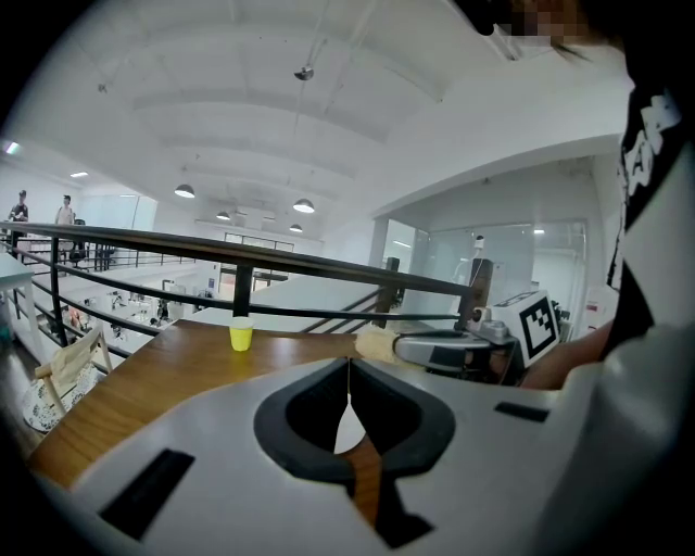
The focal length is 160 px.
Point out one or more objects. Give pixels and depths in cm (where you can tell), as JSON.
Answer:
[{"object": "black railing", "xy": [272, 267], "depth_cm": 57.9}, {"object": "plate", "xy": [349, 425]}]

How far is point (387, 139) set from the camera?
259.8 cm

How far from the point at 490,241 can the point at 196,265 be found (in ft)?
27.02

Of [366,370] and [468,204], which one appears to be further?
[468,204]

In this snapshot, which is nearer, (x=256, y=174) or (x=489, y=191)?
(x=489, y=191)

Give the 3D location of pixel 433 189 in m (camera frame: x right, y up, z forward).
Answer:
(1.124, 1.135, 1.822)

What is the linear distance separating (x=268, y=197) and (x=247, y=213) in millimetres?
1006

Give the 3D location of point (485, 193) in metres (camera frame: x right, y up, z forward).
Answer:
(2.589, 1.559, 2.314)

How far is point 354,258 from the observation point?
3.84 meters

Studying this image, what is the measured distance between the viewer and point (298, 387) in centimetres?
6.5

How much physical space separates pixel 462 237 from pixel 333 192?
11.445ft

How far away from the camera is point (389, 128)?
91.63 inches

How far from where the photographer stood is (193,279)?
4.43 metres

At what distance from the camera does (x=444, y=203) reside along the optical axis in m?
3.02

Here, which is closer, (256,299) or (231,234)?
(256,299)

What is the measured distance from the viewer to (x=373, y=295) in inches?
100.10

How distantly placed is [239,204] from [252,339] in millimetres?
5967

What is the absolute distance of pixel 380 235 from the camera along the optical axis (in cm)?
346.4
